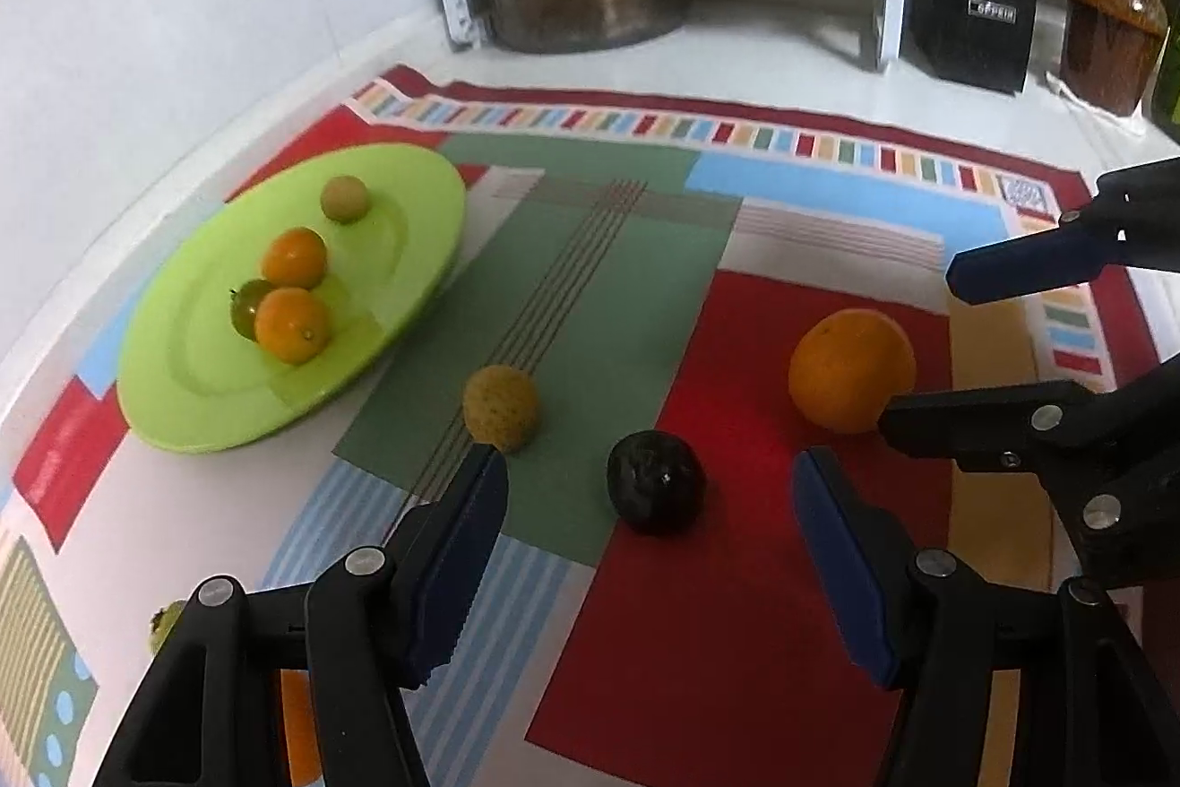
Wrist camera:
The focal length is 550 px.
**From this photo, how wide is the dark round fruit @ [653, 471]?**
0.027 m.

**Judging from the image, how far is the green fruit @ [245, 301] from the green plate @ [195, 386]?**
0.050 m.

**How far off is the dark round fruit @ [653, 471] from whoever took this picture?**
0.142 m.

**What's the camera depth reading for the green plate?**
0.191 m.

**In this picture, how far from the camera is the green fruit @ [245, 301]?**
0.200 m.

